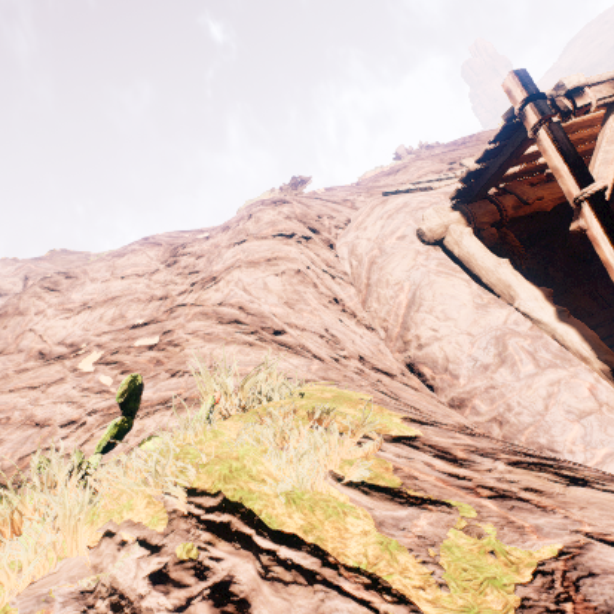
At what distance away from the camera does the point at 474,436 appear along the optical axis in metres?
2.45

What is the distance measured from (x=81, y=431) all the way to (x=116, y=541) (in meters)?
3.56

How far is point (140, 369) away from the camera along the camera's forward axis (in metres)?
5.44

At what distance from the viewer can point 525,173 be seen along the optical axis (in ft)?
24.2

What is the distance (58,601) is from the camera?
1.10 m

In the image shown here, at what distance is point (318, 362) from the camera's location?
18.6 feet

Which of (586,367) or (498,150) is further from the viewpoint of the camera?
(498,150)

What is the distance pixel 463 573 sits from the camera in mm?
1153

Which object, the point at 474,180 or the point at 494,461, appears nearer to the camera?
the point at 494,461

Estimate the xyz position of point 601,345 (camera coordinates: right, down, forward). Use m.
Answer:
(3.25, 0.41, 5.49)

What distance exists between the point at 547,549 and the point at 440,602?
36cm

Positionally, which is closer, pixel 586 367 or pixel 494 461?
pixel 494 461

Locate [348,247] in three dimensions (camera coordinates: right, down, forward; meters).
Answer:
(0.67, -1.00, 7.80)

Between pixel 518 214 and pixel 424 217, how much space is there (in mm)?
1453

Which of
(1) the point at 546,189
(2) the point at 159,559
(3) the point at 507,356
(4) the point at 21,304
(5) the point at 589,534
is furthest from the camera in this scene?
(4) the point at 21,304

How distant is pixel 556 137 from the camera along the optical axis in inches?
195

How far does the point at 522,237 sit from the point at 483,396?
637cm

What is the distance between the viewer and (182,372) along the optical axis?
5.12 metres

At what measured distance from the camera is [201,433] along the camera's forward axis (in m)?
1.71

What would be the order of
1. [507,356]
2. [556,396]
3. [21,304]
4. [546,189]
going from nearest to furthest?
[556,396]
[507,356]
[546,189]
[21,304]

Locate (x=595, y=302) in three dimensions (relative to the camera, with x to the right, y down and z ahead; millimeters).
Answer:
(6492, -143, 11116)

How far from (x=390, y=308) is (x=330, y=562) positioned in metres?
5.63

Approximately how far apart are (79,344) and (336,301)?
13.6 ft
